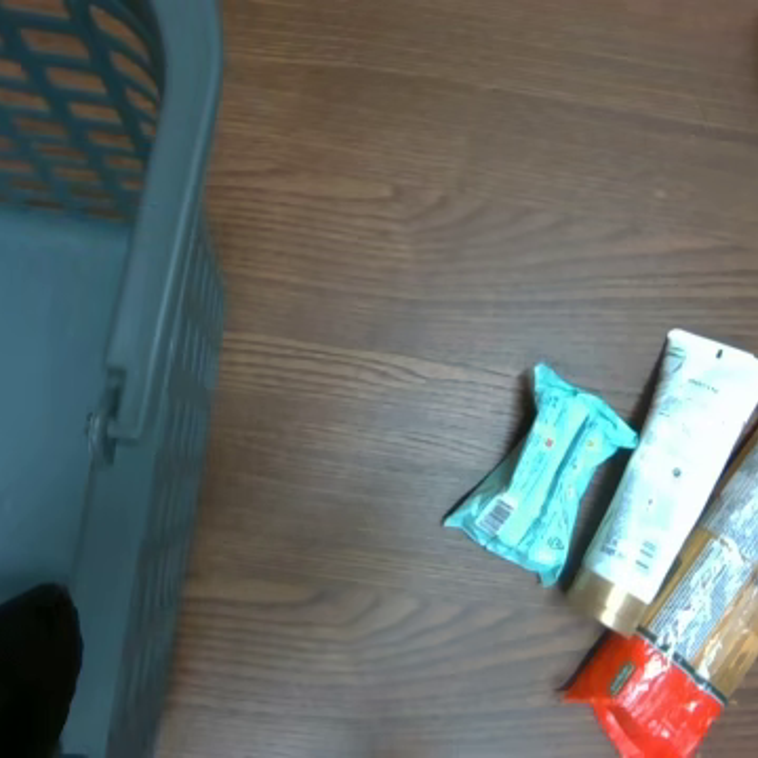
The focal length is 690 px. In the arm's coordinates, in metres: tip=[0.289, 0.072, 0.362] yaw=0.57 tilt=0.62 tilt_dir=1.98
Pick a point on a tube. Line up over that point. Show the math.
Tube: pixel (716, 377)
Where the gripper would land: (362, 514)
Error right in the image ≈ 0.239 m
Error up in the image ≈ 0.094 m
Image right, in the arm's axes = (cos(yaw), sin(yaw)) = (cos(0.57), sin(0.57)) = (0.842, 0.540)
Image up, in the arm's axes = (-sin(yaw), cos(yaw)) = (-0.540, 0.842)
Move = error right * image right + error up * image up = 0.239 * (0.842, 0.540) + 0.094 * (-0.540, 0.842) = (0.150, 0.208) m
New position = tip + move = (0.289, 0.072) + (0.150, 0.208) = (0.439, 0.280) m
Length of the move = sqrt(0.150^2 + 0.208^2) = 0.256 m
Lined up before the move (within 0.02 m)? 0.256 >= 0.02, so no
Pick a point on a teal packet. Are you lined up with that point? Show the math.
Teal packet: pixel (516, 514)
Where the gripper would land: (362, 514)
Error right in the image ≈ 0.098 m
Error up in the image ≈ 0.001 m
Image right, in the arm's axes = (cos(yaw), sin(yaw)) = (cos(0.57), sin(0.57)) = (0.842, 0.540)
Image up, in the arm's axes = (-sin(yaw), cos(yaw)) = (-0.540, 0.842)
Move = error right * image right + error up * image up = 0.098 * (0.842, 0.540) + 0.001 * (-0.540, 0.842) = (0.082, 0.054) m
New position = tip + move = (0.289, 0.072) + (0.082, 0.054) = (0.371, 0.126) m
Length of the move = sqrt(0.082^2 + 0.054^2) = 0.098 m
Lined up (within 0.02 m)? 0.098 >= 0.02, so no
